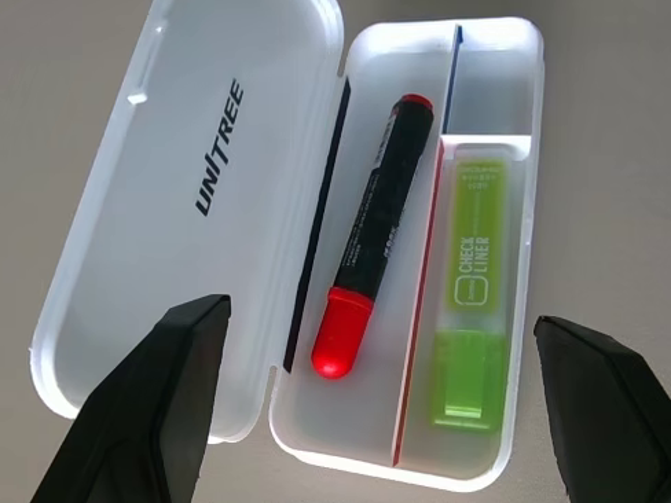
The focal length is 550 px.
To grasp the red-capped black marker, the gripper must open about 1.7 centimeters.
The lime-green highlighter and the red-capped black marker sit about 4.5 centimeters from each other.
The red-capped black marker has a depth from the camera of 21.6 centimeters.
